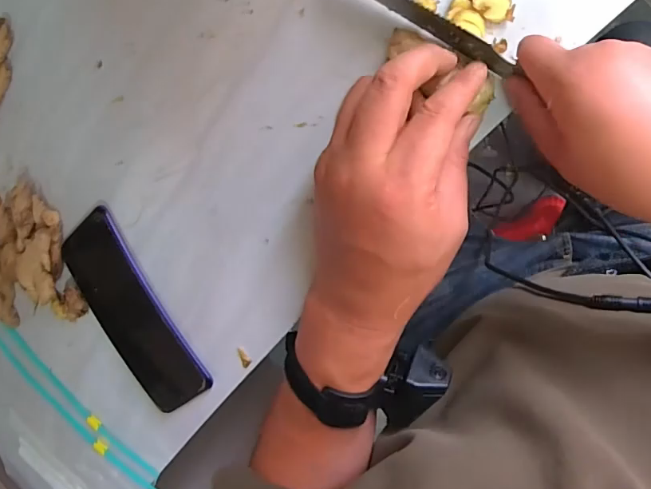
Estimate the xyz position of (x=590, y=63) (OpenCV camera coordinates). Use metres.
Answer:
(0.122, -0.087, 0.196)

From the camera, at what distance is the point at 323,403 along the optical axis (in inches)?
12.31

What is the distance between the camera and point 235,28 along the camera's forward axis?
1.021 ft

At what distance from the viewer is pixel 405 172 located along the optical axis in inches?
8.80

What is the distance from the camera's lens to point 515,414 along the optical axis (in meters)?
0.261

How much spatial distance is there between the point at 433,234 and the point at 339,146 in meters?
0.065

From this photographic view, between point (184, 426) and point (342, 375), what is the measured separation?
0.193 m

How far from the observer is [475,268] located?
1.685ft

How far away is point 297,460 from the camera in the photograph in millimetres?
342

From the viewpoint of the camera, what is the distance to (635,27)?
1.506 feet

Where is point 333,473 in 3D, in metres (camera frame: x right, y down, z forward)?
(-0.007, 0.166, 0.338)

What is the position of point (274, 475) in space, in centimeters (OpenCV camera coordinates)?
(-5.4, 17.6, 35.6)

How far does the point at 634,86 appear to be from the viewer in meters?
0.184

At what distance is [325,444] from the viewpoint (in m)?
0.331

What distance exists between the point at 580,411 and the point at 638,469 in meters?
0.055

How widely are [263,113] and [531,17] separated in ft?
0.602
